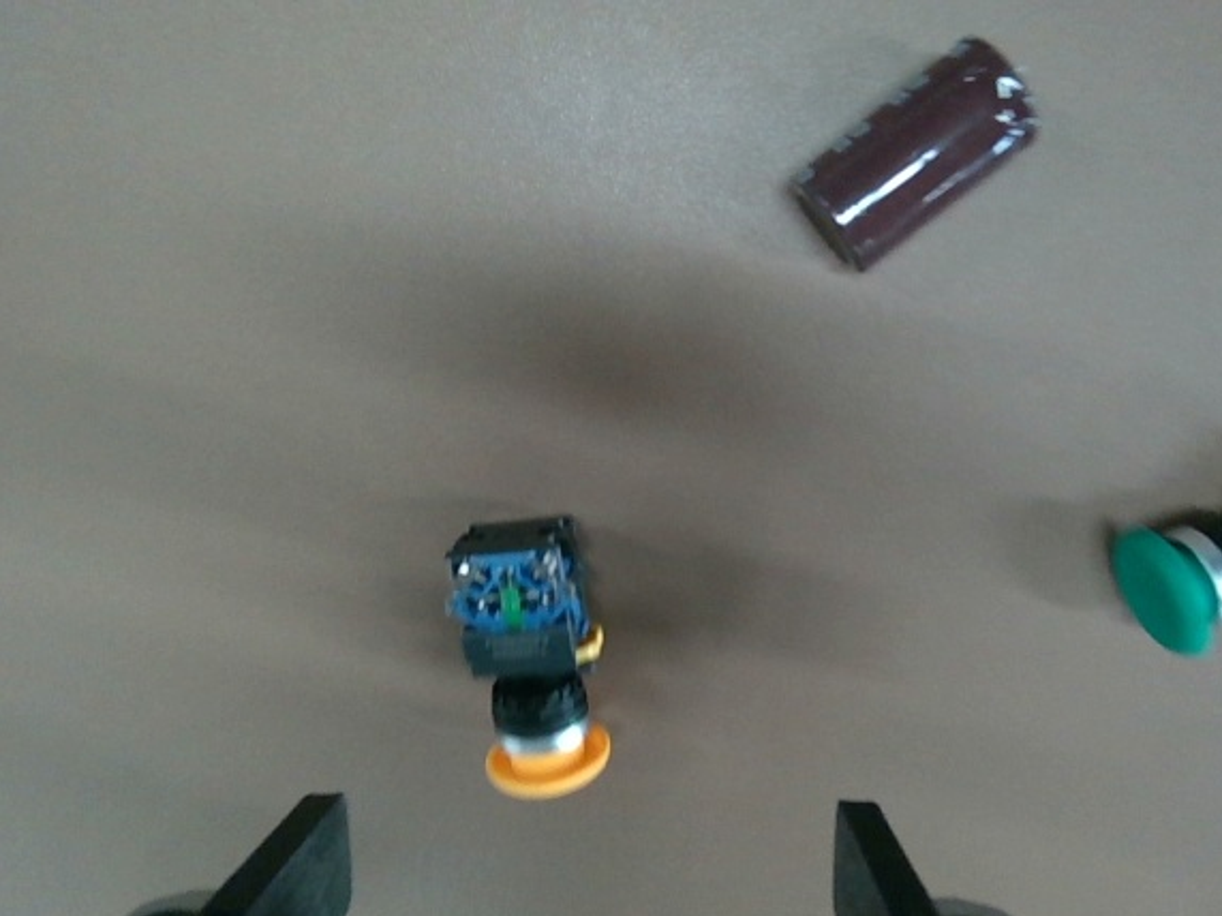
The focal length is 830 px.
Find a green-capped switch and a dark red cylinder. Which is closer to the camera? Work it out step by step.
Green-capped switch: at (1197, 576), depth ~ 22.5 cm
Dark red cylinder: at (917, 153), depth ~ 19.4 cm
Comparison: 19.4 < 22.5
Closer: dark red cylinder
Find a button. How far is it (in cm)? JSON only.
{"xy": [529, 664], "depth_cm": 24.0}
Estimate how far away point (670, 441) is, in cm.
24.3
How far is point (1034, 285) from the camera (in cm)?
22.5
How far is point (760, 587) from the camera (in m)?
0.258
